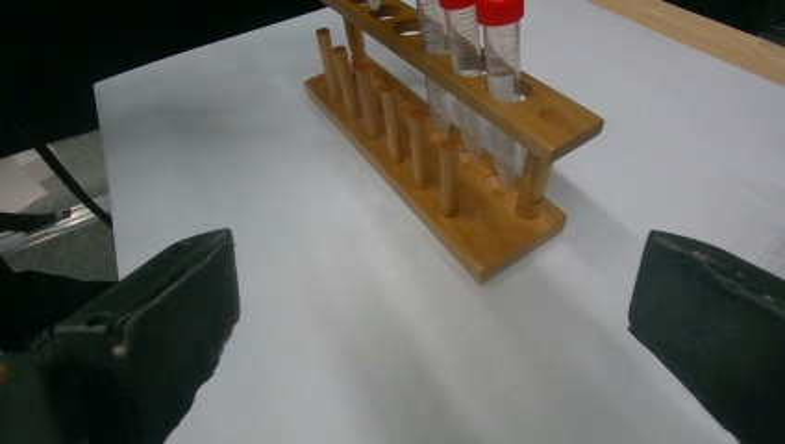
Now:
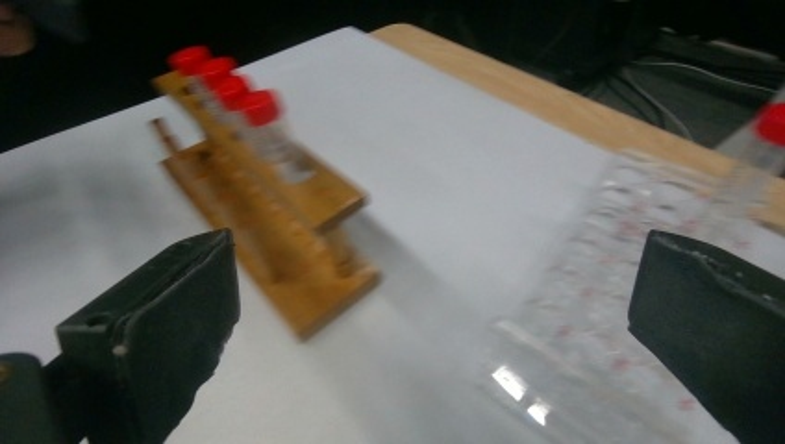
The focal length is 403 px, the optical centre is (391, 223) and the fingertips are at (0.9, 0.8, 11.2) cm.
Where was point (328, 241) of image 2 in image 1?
[532, 174]
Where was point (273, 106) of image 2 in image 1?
[519, 1]
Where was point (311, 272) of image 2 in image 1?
[490, 209]
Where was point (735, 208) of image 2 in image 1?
out of view
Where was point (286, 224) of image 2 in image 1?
[454, 156]
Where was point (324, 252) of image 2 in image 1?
[499, 189]
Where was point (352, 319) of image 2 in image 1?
[534, 264]
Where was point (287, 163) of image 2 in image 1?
[510, 77]
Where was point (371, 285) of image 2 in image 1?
[556, 231]
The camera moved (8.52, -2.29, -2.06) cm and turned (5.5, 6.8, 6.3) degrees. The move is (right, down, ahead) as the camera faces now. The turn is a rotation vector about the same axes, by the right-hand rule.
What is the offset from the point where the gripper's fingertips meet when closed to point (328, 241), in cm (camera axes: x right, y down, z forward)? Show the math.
Same point in image 1: (532, 174)
Lens distortion: small
Without the rotation = (532, 174) rotated by (-5.5, -6.8, -6.3) degrees = (476, 202)
Disparity in x = 476 - 328 = 148 px
Pixels from centre = 476 - 391 = 85 px
Depth = (focal length * move right - pixels from centre * move ahead) / disparity = (403 * 8.52 - 85 * (-2.06)) / 148 = (3433.56 - (-175.1)) / 148 = 3608.66 / 148 = 24.4 cm
Right of the camera = (x - centre x) * depth / focal length = (328 - 391) * 24.4 / 403 = -3.8 cm
Down from the camera = (y - centre y) * depth / focal length = (241 - 223) * 24.4 / 403 = 1.1 cm
From the fingertips = (right, down, depth) - fingertips = (-3.8, 1.1, 24.4) - (0.9, 0.8, 11.2) = (-4.7, 0.3, 13.2) cm
If I closed now, would that point be between the fingertips? no
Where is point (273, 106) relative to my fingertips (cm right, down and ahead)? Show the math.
Same point in image 1: (519, 1)
Lens distortion: small
Without the rotation = (519, 1) rotated by (-5.5, -6.8, -6.3) degrees = (442, 45)
Disparity in x = 442 - 273 = 169 px
Pixels from centre = 442 - 391 = 51 px
Depth = (focal length * move right - pixels from centre * move ahead) / disparity = (403 * 8.52 - 51 * (-2.06)) / 169 = (3433.56 - (-105.06)) / 169 = 3538.62 / 169 = 20.9 cm
Right of the camera = (x - centre x) * depth / focal length = (273 - 391) * 20.9 / 403 = -6.1 cm
Down from the camera = (y - centre y) * depth / focal length = (106 - 223) * 20.9 / 403 = -6.1 cm
From the fingertips = (right, down, depth) - fingertips = (-6.1, -6.1, 20.9) - (0.9, 0.8, 11.2) = (-7.0, -6.9, 9.7) cm
If I closed now, would that point be between the fingertips? no
